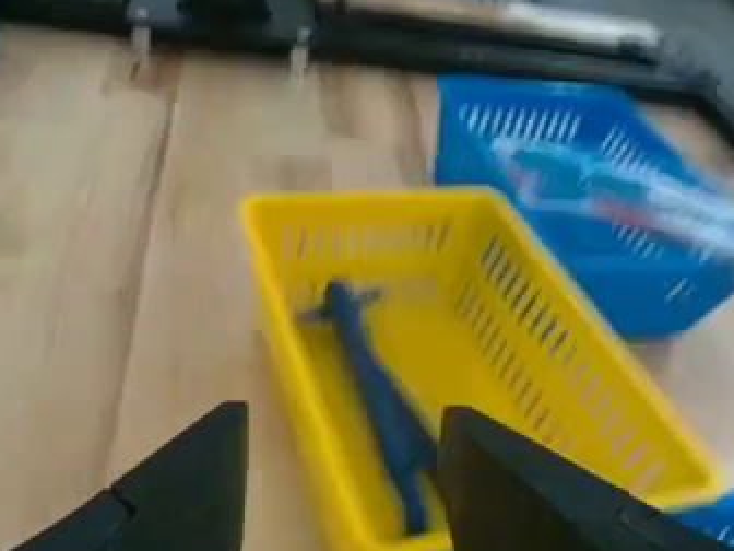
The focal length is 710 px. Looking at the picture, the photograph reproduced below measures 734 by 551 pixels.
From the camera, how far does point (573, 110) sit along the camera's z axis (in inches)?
16.39

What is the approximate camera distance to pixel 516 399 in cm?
28.3

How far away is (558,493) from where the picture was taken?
3.00 inches

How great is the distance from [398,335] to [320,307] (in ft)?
0.12

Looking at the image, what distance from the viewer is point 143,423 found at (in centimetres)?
24.6

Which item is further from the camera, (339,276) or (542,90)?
(542,90)

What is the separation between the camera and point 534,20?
0.62m

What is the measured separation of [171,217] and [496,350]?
0.540ft

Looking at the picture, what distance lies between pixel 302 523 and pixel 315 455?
38 millimetres

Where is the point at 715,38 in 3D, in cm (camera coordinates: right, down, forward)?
(161.3, -110.4, 353.9)

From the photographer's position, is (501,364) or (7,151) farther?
(7,151)

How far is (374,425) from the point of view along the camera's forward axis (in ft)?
0.84

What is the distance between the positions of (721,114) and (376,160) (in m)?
0.28

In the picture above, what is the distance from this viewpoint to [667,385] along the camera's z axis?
0.33 meters

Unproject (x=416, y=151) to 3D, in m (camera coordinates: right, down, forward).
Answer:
(0.028, -0.074, 0.438)

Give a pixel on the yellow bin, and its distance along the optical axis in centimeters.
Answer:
(475, 383), 29.3 centimeters

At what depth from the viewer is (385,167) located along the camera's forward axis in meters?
0.42

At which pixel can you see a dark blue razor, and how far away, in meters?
[376, 403], 0.260 meters

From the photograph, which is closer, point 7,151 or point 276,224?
point 276,224
